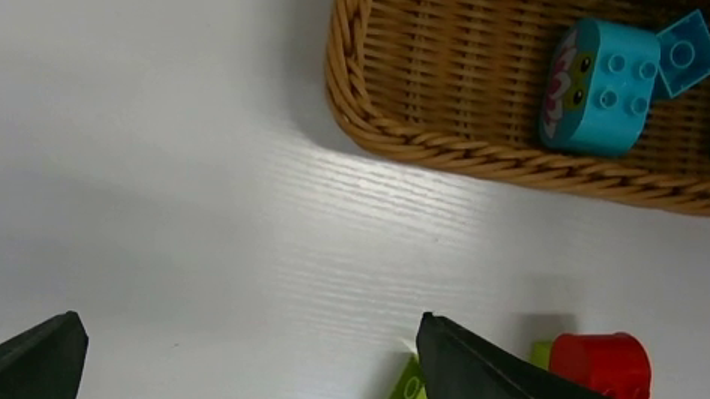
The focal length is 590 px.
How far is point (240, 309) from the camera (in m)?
0.32
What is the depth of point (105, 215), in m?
0.30
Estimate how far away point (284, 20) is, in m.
0.30
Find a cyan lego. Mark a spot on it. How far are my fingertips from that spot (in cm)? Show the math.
Where the fingertips would meet: pixel (249, 326), depth ≈ 14.9 cm
Cyan lego: pixel (605, 60), depth ≈ 26.6 cm
Ahead = object depth − fingertip depth = 26.6 − 14.9 = 11.7 cm
Right of the fingertips ≈ 15.7 cm
Down from the fingertips ≈ -10.6 cm
Total distance = √(ahead² + right² + down²) = √(11.7² + 15.7² + (-10.6)²) = 22.3 cm
